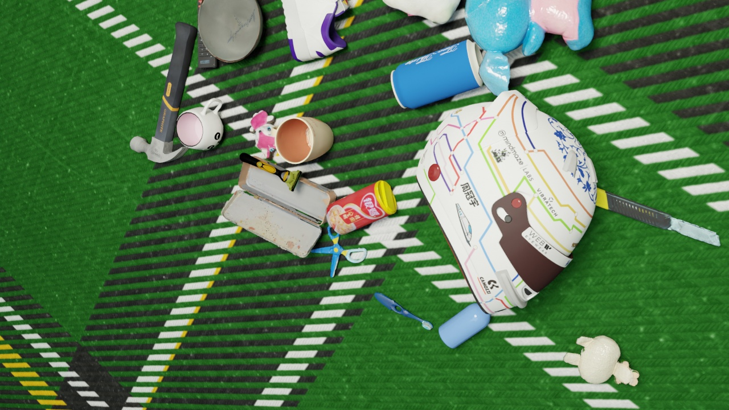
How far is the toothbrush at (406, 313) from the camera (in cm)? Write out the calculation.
Opposite edges: (374, 294), (431, 329)
Actual span across the line of sight ≈ 13.1 cm
Span in the image = √((431 − 374)² + (329 − 294)²) = 67 px
Focal length ≈ 520 px
Depth = focal length × actual span / span in the image = 520 × 13.1 / 67 = 101.7 cm
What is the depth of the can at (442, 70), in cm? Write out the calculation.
Opposite edges: (392, 89), (482, 58)
Actual span across the line of sight ≈ 16.1 cm
Span in the image = √((482 − 392)² + (89 − 58)²) = 95 px
Depth = focal length × actual span / span in the image = 520 × 16.1 / 95 = 88.1 cm
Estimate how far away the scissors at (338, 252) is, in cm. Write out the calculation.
Opposite edges: (326, 228), (367, 255)
Actual span across the line of sight ≈ 9.8 cm
Span in the image = √((367 − 326)² + (255 − 228)²) = 49 px
Depth = focal length × actual span / span in the image = 520 × 9.8 / 49 = 104.0 cm
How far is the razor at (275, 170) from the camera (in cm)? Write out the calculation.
Opposite edges: (240, 153), (297, 182)
Actual span across the line of sight ≈ 12.9 cm
Span in the image = √((297 − 240)² + (182 − 153)²) = 64 px
Depth = focal length × actual span / span in the image = 520 × 12.9 / 64 = 104.8 cm
